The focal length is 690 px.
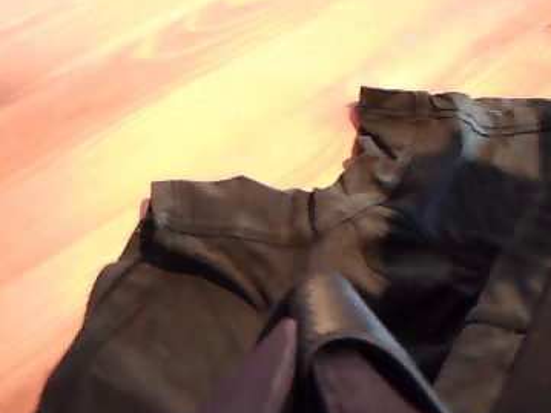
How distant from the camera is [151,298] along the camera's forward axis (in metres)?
0.320

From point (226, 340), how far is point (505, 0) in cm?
29.0

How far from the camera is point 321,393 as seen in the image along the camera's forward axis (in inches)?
3.95

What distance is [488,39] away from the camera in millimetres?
426

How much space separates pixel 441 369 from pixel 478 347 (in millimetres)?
18

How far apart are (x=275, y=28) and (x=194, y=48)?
0.052m

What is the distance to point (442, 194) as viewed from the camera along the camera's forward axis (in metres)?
0.354

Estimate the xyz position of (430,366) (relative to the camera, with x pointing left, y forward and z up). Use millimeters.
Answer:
(-66, 298, -68)

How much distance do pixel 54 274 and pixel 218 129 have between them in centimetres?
11.5

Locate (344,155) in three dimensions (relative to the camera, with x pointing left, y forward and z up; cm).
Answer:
(-3.7, 37.4, 2.8)

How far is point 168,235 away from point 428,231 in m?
0.127

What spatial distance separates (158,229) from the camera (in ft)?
1.081

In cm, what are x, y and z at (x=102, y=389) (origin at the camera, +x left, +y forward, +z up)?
(7.2, 29.2, -7.6)

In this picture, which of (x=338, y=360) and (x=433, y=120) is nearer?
(x=338, y=360)

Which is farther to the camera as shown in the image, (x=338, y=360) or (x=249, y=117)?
(x=249, y=117)

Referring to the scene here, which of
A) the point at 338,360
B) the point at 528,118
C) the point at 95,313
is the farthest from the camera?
the point at 528,118

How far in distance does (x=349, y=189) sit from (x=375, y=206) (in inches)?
0.79

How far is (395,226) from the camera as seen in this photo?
0.339 m

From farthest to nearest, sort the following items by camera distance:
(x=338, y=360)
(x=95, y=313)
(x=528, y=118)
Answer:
1. (x=528, y=118)
2. (x=95, y=313)
3. (x=338, y=360)

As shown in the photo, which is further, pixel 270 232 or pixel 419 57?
pixel 419 57

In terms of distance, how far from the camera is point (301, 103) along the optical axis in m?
0.392

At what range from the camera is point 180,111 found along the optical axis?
38.6 centimetres

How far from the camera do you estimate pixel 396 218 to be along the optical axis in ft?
1.116
